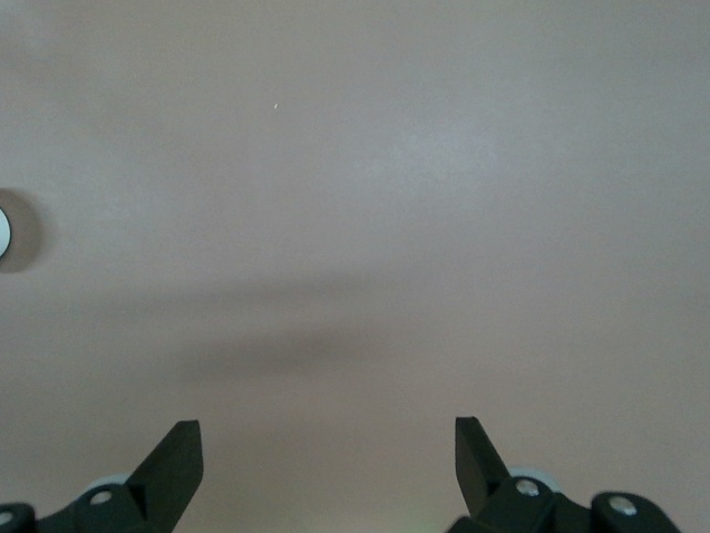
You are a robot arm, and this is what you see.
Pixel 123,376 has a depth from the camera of 0.647 m.
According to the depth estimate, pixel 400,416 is 0.633 m from the camera.
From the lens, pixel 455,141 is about 0.585 m away.
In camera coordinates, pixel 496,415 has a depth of 0.627 m.
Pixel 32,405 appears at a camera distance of 0.659 m.
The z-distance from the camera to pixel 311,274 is 0.616 m.
